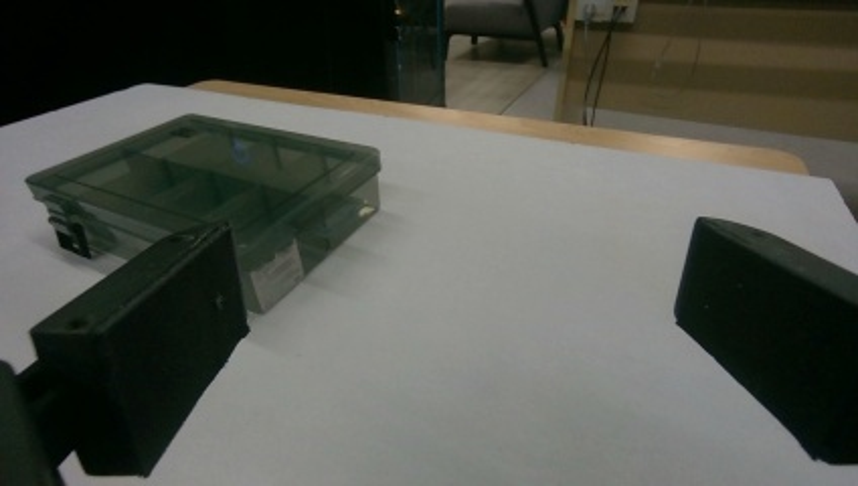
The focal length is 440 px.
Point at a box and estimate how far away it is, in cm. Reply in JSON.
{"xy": [211, 191], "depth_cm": 29.0}
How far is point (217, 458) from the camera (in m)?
0.177
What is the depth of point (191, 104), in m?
0.548
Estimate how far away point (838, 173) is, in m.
1.697
